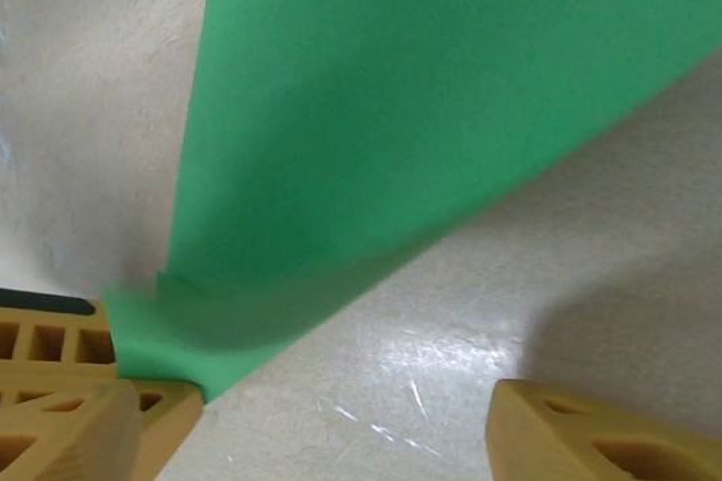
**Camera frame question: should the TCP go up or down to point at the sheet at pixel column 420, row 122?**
Up.

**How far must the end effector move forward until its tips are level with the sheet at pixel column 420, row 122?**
~2.4 cm.

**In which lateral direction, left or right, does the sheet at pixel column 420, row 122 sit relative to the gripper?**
Right.

